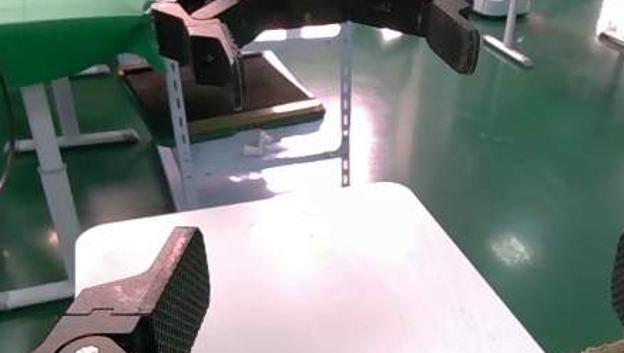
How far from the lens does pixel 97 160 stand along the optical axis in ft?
8.08

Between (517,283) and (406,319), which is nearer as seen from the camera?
(406,319)

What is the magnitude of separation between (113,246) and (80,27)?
57.8cm

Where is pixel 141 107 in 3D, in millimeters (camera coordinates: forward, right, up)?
(1930, -505, 205)

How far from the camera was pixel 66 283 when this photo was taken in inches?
69.71

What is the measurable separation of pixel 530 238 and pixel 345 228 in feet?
4.22

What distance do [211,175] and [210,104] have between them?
0.919 feet

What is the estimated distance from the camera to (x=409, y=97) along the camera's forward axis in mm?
3197

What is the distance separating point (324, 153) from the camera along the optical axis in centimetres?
186.3

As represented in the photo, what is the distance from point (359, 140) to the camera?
2.78 metres

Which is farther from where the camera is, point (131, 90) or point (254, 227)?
point (131, 90)

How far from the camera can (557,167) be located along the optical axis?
99.98 inches

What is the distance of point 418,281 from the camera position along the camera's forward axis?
93.1 cm

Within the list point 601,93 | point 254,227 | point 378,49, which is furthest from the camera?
point 378,49

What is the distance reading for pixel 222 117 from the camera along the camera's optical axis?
1865mm

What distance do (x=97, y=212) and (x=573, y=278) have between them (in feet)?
5.21

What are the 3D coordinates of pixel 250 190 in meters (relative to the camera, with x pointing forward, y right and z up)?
(1.952, -0.187, -0.044)

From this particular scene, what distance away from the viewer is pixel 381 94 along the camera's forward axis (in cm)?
322.5

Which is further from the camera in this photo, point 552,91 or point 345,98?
point 552,91

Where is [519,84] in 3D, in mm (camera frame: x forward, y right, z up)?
(3320, 1131, 500)

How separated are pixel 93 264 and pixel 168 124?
905mm

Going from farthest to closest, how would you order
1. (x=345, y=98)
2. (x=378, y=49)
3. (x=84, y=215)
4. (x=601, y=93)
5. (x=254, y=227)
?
(x=378, y=49), (x=601, y=93), (x=84, y=215), (x=345, y=98), (x=254, y=227)

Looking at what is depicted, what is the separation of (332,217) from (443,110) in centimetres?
210.8
